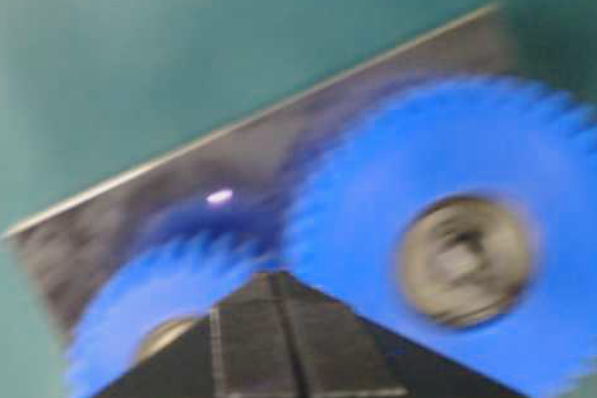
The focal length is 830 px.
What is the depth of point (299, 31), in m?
0.231
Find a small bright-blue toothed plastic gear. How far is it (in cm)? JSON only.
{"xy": [176, 278], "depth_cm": 19.4}
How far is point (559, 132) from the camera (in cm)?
18.6
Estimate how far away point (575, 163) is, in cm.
18.7
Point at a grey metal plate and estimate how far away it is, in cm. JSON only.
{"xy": [74, 243], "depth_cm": 23.8}
